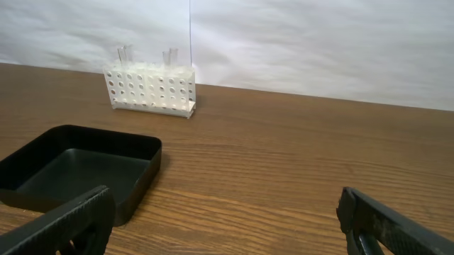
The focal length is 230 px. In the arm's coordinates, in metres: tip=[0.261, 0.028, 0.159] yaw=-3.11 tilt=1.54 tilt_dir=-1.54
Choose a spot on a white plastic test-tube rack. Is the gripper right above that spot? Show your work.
White plastic test-tube rack: at (152, 88)
Spot straight below the gripper: below the picture
Error right in the picture ≈ -0.152 m
Error up in the picture ≈ 0.380 m
Picture right, in the arm's axes = (cos(yaw), sin(yaw)) = (cos(-3.11), sin(-3.11)) = (-1.000, -0.032)
Picture up, in the arm's axes = (-sin(yaw), cos(yaw)) = (0.032, -1.000)
Move = error right × picture right + error up × picture up = -0.152 × (-1.000, -0.032) + 0.380 × (0.032, -1.000) = (0.164, -0.375) m
Goal = tip + move = (0.261, 0.028) + (0.164, -0.375) = (0.425, -0.347) m
Distance to move = √(0.164² + (-0.375)²) = 0.409 m
Lined up (within 0.02 m)? 0.409 ≥ 0.02, so no
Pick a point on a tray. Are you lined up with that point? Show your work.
Tray: at (79, 158)
Spot straight below the gripper: below the picture
Error right in the picture ≈ -0.230 m
Error up in the picture ≈ 0.221 m
Picture right, in the arm's axes = (cos(yaw), sin(yaw)) = (cos(-3.11), sin(-3.11)) = (-1.000, -0.032)
Picture up, in the arm's axes = (-sin(yaw), cos(yaw)) = (0.032, -1.000)
Move = error right × picture right + error up × picture up = -0.230 × (-1.000, -0.032) + 0.221 × (0.032, -1.000) = (0.237, -0.214) m
Goal = tip + move = (0.261, 0.028) + (0.237, -0.214) = (0.498, -0.186) m
Distance to move = √(0.237² + (-0.214)²) = 0.319 m
Lined up (within 0.02 m)? 0.319 ≥ 0.02, so no
